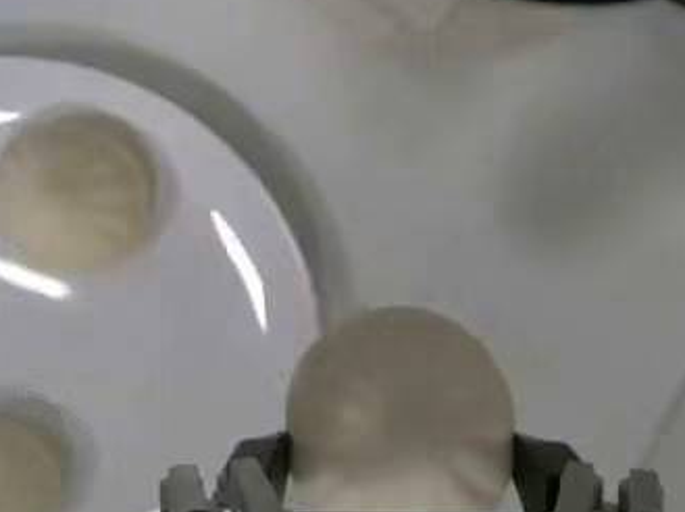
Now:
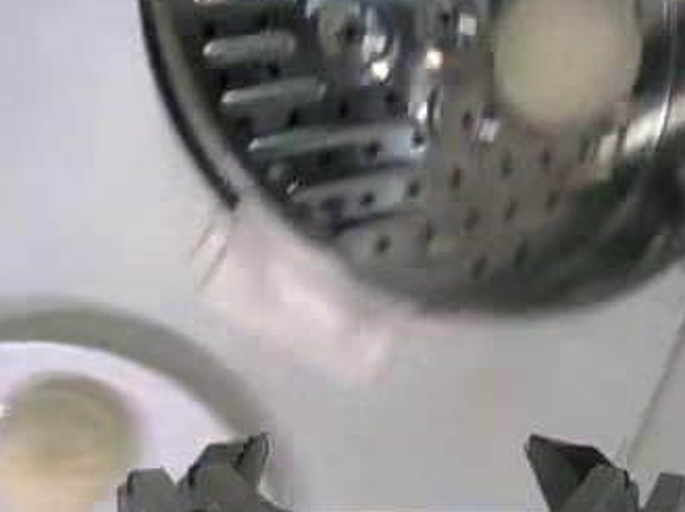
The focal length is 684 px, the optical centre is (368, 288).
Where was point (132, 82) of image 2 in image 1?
out of view
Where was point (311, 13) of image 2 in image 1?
out of view
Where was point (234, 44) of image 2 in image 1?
out of view
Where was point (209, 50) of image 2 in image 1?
out of view
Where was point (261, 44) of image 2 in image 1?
out of view
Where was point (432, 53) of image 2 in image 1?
out of view
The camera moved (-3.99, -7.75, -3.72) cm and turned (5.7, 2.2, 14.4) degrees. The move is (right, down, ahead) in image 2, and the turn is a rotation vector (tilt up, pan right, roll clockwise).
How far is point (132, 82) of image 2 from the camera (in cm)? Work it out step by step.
In image 1: out of view, so can't triangulate
Depth by eye ≈ 44.0 cm
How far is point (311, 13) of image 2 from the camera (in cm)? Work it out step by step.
In image 1: out of view, so can't triangulate
Depth by eye ≈ 33.0 cm
